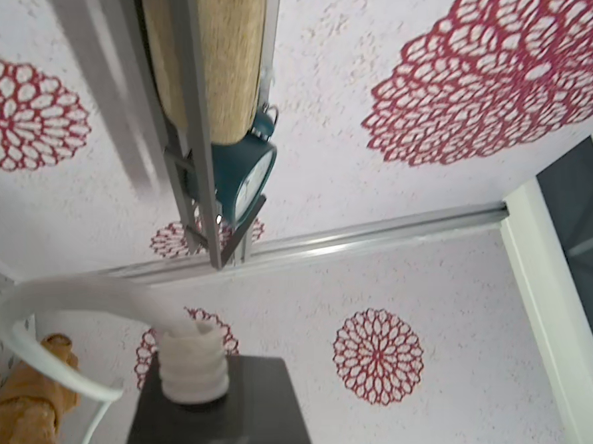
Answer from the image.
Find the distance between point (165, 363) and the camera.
Roughly 3.1 in

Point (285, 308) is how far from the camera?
Roughly 34.3 in

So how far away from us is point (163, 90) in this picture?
Roughly 10.8 in

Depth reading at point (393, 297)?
Roughly 35.7 in

